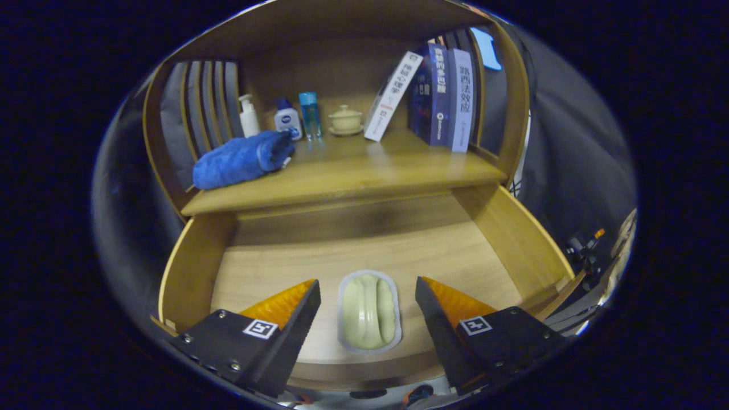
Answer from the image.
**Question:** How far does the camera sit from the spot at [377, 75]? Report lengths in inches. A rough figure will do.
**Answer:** 15 in

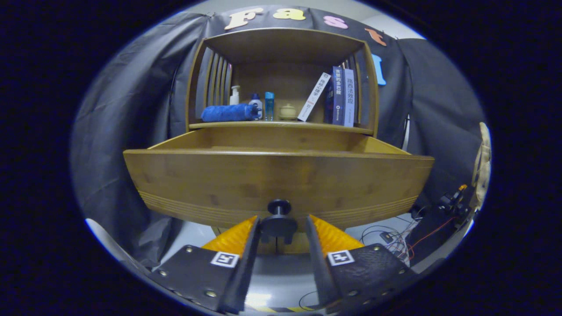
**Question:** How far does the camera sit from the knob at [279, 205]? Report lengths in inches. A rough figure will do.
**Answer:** 6 in

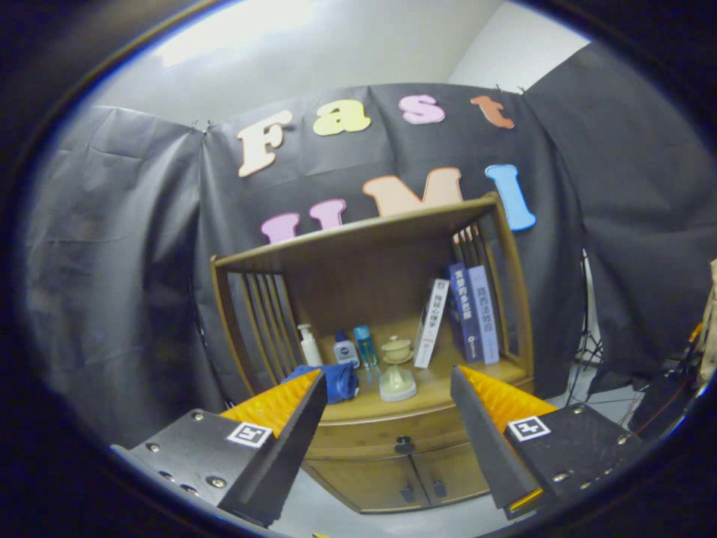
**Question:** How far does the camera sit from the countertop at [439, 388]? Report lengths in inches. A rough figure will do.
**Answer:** 17 in

